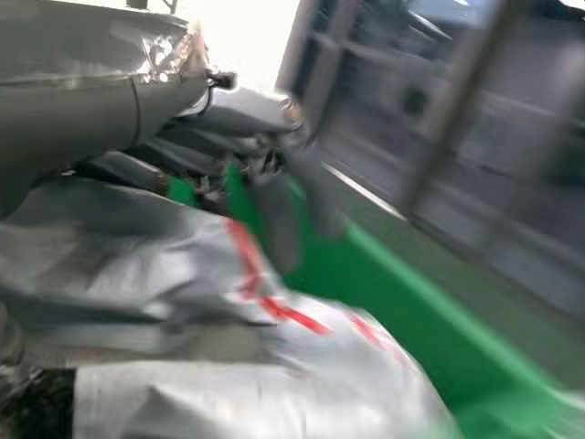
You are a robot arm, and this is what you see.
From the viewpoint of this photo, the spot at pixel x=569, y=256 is 1878 mm away.
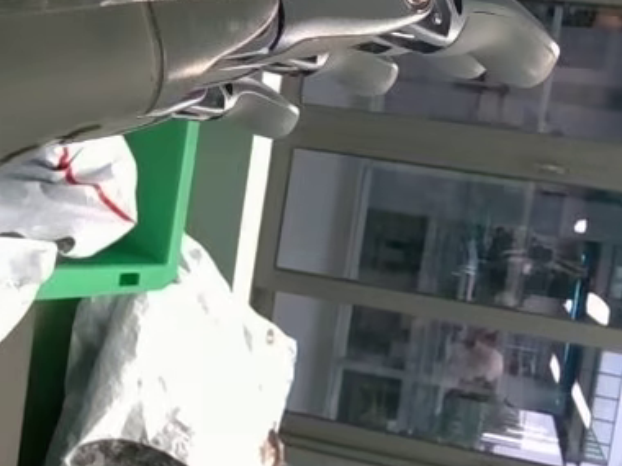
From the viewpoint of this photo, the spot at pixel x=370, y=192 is 2395 mm away.
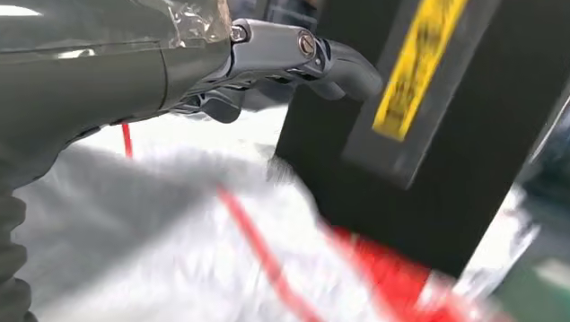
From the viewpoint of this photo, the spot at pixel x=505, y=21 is 214 mm away.
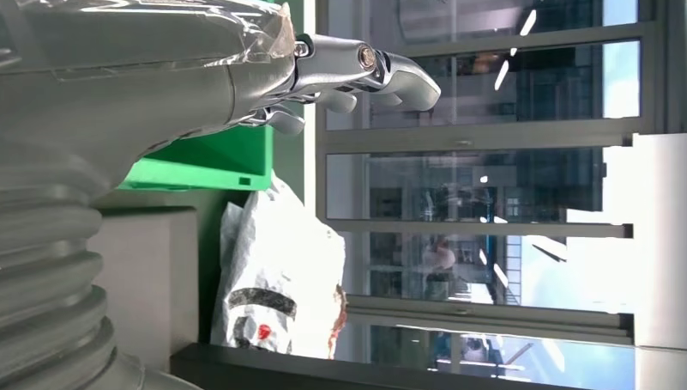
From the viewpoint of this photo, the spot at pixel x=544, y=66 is 2064 mm away.
